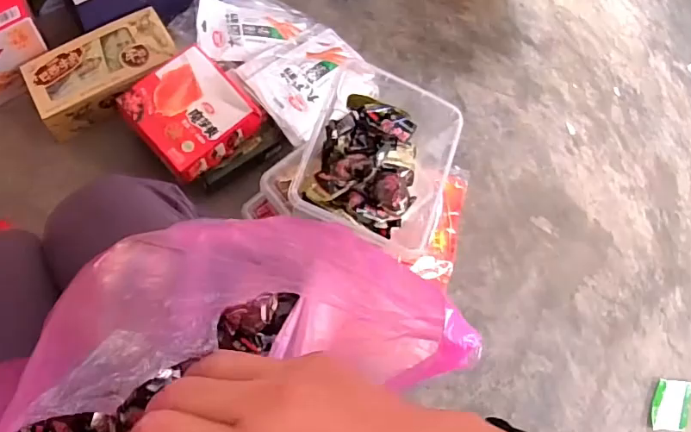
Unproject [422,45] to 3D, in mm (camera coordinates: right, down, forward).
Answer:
(181, -368, 1116)

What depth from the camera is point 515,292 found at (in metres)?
1.040

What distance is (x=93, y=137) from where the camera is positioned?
2.910ft

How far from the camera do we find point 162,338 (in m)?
0.226

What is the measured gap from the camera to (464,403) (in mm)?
967

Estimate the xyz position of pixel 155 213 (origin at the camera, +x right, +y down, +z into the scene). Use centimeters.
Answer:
(-15.9, -0.4, 43.1)

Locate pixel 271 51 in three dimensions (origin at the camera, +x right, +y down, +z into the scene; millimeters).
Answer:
(-117, -294, 915)

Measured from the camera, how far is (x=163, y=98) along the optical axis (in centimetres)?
78.2

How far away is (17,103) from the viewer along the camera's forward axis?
0.844 meters

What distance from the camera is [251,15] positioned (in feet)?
3.079

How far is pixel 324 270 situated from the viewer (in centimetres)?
27.9

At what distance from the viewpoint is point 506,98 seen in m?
1.142
